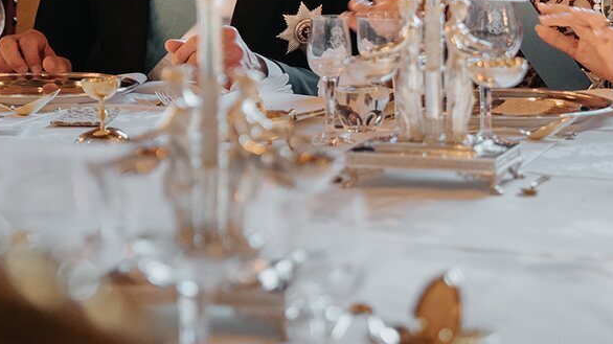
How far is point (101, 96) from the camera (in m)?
2.166
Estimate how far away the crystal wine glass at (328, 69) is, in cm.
212.5
